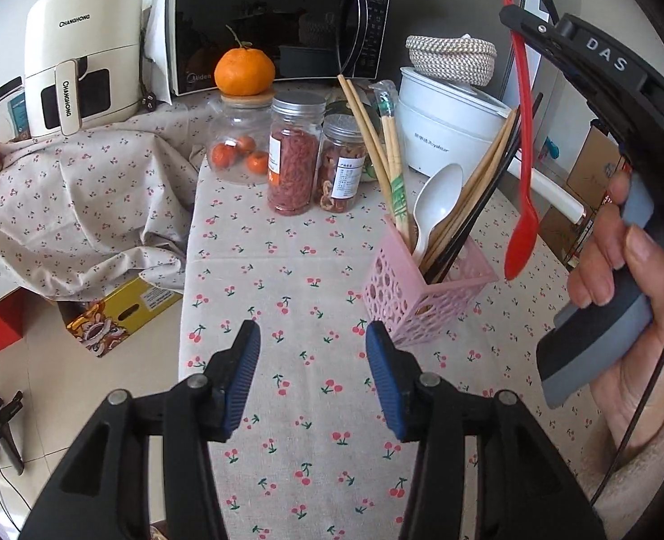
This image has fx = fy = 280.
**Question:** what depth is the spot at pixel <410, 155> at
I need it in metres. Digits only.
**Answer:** 0.450

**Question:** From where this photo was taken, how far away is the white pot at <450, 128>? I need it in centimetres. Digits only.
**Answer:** 37.3

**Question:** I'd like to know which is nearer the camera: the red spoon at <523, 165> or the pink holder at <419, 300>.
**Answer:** red spoon

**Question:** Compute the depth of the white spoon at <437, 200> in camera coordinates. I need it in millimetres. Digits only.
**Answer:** 180

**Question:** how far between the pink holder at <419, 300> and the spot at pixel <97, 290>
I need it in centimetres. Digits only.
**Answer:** 54.0

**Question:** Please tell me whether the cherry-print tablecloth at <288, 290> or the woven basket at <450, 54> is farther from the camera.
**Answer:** woven basket

